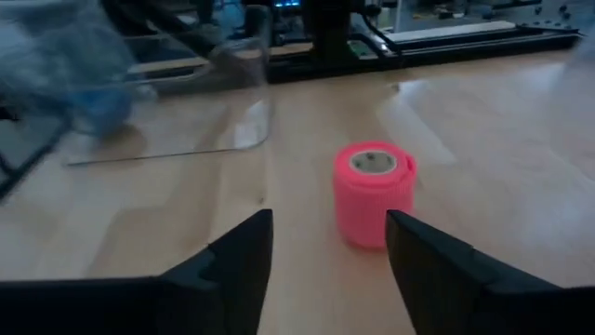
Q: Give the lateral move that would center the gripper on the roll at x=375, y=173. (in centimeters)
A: Right 3.6 cm.
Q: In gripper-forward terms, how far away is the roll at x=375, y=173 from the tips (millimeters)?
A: 78 mm.
